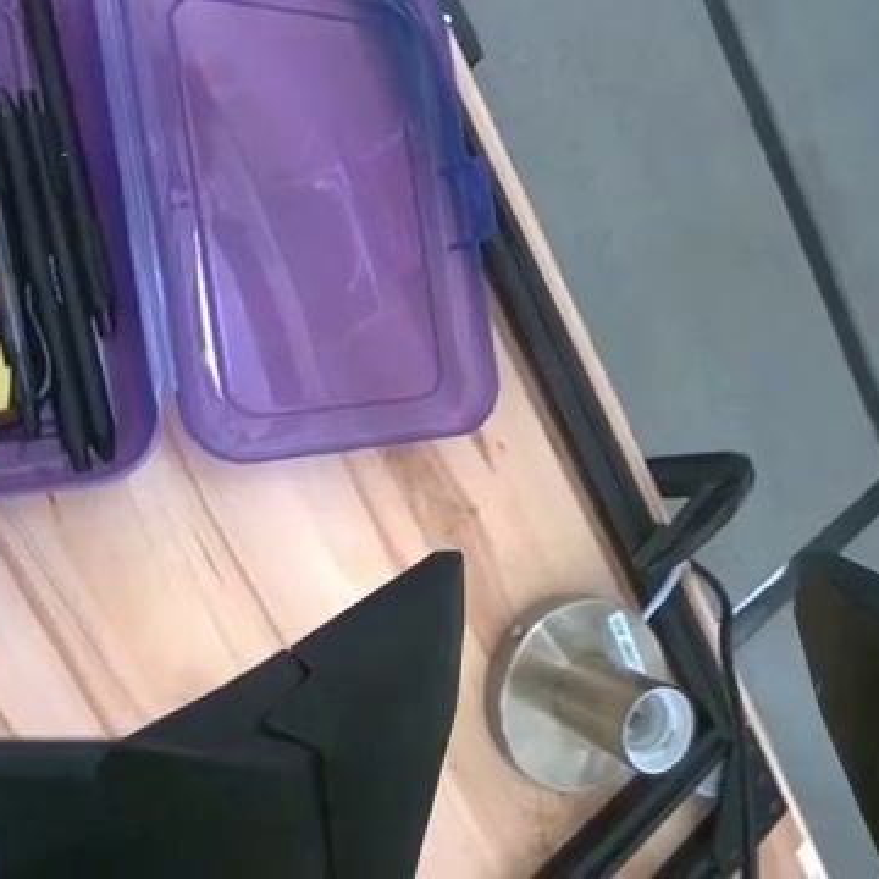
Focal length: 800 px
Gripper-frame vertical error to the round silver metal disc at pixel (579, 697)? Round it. 19 centimeters down
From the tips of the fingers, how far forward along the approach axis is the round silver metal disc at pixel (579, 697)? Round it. 21 centimeters
